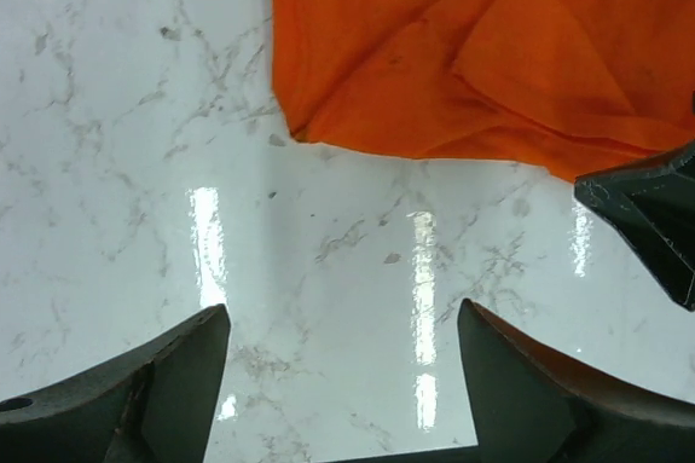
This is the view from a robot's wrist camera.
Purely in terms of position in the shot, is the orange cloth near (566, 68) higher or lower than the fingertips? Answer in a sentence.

In the shot, the orange cloth near (566, 68) appears higher than the fingertips.

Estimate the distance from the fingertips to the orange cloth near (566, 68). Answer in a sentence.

Distance from the claw tips to the orange cloth near (566, 68) is estimated at 24.3 cm.

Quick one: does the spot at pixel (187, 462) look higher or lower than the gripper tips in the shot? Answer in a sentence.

In the shot, the spot at pixel (187, 462) appears lower than the gripper tips.

